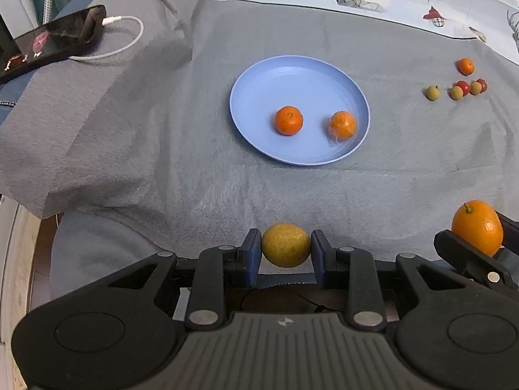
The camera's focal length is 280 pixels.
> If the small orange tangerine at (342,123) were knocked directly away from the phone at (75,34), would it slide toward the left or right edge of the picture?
Right.
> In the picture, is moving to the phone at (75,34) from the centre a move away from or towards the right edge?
Away from.
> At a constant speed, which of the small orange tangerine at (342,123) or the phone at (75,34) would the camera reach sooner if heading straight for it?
The phone.
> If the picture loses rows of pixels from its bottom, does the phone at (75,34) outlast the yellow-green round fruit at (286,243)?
Yes.
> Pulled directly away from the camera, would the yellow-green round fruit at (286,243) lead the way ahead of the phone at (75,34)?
No.
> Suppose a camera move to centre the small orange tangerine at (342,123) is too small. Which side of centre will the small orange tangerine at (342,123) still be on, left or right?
Right.
